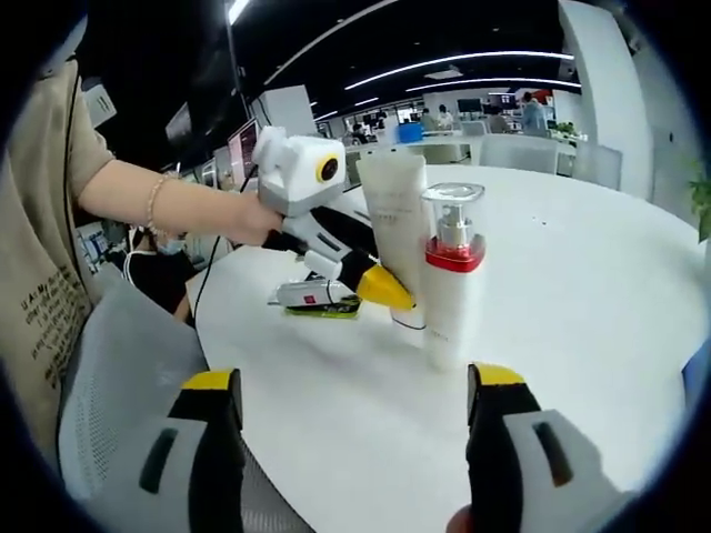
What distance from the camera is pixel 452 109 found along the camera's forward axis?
4016 millimetres

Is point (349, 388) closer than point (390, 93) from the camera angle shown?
Yes

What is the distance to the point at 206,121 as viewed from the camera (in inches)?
24.38

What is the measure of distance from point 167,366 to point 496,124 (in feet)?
14.236

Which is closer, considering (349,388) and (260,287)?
(349,388)

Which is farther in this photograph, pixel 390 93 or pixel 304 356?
pixel 390 93

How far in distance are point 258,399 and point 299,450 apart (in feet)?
0.268

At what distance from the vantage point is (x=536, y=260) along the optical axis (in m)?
0.288

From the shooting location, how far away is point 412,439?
0.491 ft

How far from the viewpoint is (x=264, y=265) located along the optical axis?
499 millimetres

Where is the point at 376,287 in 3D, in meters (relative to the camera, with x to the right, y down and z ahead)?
(0.018, 0.017, 0.188)

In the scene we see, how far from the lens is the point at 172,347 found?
0.268 meters

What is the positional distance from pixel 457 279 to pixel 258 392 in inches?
9.25

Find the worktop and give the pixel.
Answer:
(578, 289)

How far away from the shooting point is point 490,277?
11.49 inches

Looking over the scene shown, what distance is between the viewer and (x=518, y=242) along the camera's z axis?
13.34 inches

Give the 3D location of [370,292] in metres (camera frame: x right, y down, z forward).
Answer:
(0.014, 0.022, 0.191)

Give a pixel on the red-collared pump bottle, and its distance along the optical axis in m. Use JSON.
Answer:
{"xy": [450, 291], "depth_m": 0.149}

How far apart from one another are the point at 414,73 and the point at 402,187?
221.43 inches
